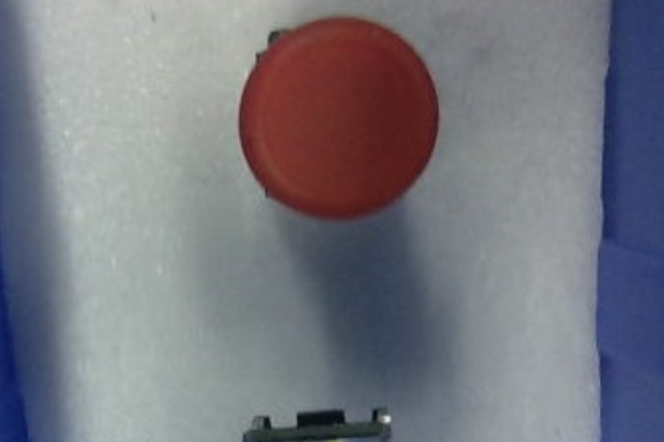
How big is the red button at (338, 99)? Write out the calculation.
Real span ≈ 3.7 cm
Edges: (338, 18), (338, 218)
Span in the image = 218 − 18 = 200 px
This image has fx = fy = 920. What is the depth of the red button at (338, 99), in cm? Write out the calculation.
Depth = focal length × real span / span in the image = 920 × 3.7 / 200 = 17.0 cm
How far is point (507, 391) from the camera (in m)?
0.265
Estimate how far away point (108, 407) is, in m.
0.266
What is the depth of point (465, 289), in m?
0.259
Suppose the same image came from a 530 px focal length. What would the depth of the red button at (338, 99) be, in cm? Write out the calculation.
Depth = focal length × real span / span in the image = 530 × 3.7 / 200 = 9.8 cm
